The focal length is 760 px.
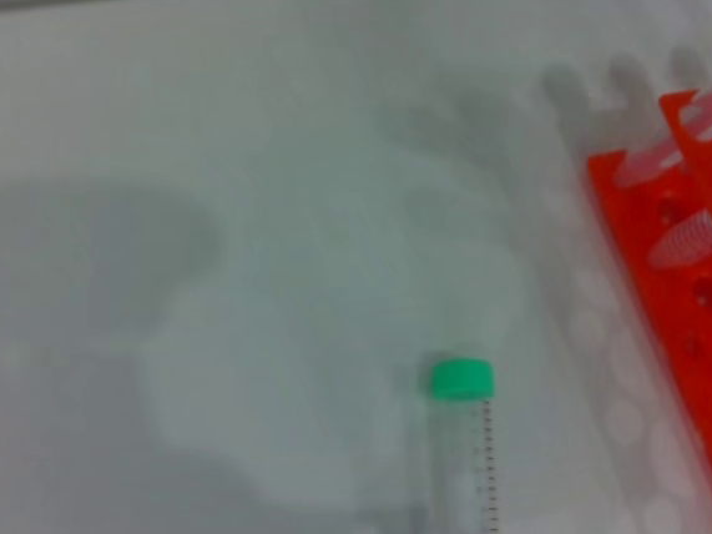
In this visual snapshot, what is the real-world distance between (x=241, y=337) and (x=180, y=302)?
2.3cm

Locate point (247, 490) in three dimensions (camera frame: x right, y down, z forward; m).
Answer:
(-0.034, 0.070, 0.236)

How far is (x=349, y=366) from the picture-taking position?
26.0 centimetres

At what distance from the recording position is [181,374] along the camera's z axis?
0.24 metres

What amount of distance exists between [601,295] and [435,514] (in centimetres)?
11.1

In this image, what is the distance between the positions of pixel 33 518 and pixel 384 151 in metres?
0.17

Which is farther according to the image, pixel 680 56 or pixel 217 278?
pixel 680 56

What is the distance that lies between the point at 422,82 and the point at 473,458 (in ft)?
0.49

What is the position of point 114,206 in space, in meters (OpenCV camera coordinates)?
(-0.081, -0.020, 0.253)

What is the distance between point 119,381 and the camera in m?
0.23

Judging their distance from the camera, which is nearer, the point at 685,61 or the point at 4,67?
the point at 4,67

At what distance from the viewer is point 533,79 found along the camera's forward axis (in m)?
0.33

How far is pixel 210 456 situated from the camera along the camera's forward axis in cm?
23.6

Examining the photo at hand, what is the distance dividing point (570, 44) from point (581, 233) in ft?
0.31

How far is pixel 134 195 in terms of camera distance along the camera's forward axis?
256 millimetres

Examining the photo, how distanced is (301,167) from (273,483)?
113 millimetres

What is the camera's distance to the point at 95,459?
22.6cm

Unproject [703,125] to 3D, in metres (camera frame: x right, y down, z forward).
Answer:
(0.119, -0.048, 0.265)

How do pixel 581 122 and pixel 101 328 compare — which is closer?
pixel 101 328

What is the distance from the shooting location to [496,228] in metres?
0.30

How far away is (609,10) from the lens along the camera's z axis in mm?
361
